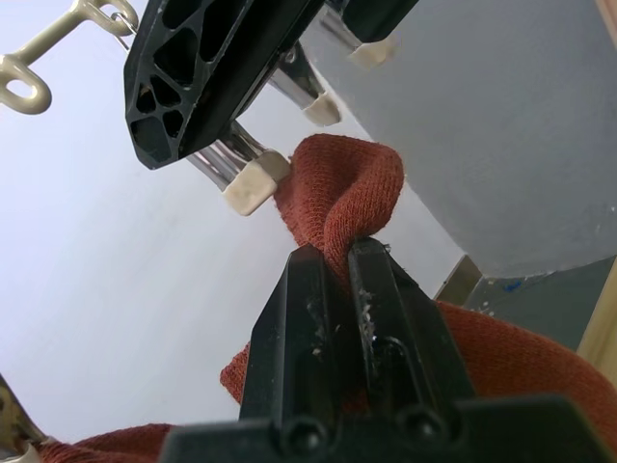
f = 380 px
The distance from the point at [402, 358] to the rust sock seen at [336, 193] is 52 millimetres.
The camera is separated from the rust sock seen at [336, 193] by 104 millimetres.
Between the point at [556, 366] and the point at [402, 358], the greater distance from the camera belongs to the point at [556, 366].
